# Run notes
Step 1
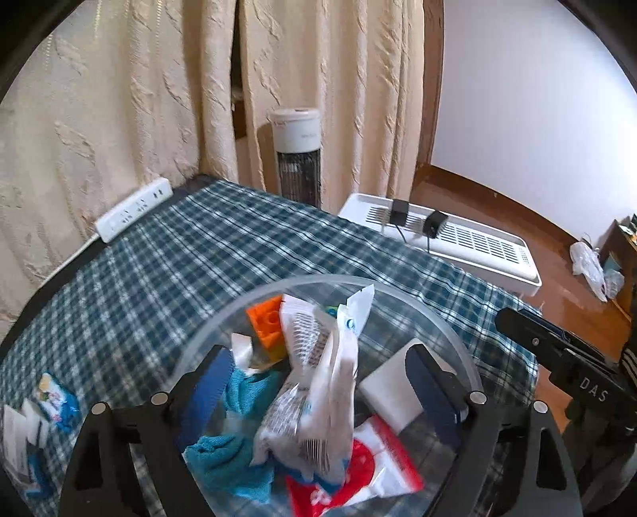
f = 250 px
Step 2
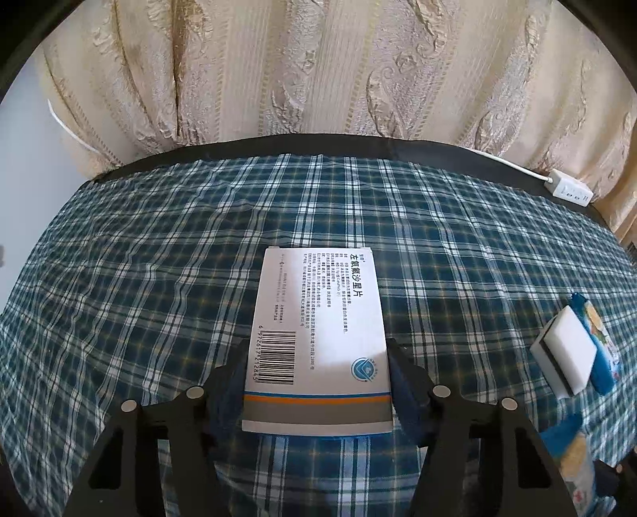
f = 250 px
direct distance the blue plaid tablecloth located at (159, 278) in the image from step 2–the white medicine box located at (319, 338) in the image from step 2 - 13.0 cm
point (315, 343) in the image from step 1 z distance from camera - 14.7 cm
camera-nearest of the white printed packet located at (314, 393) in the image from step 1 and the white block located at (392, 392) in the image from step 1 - the white printed packet
